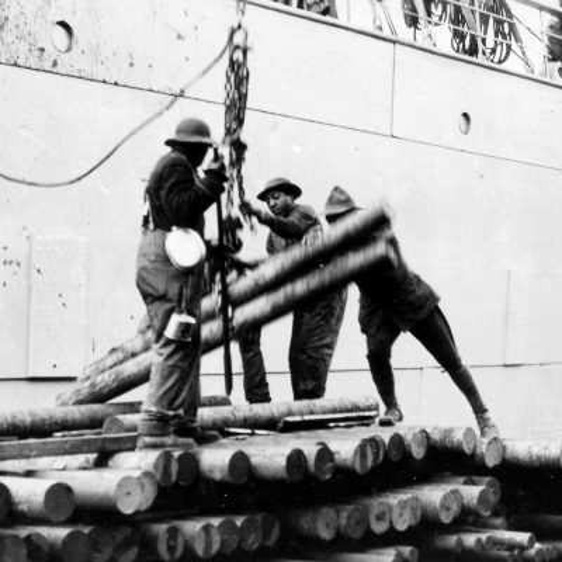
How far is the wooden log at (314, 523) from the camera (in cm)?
527.7
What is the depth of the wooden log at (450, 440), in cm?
607.4
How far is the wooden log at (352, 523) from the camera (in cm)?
534.4
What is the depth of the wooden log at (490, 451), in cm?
624.6
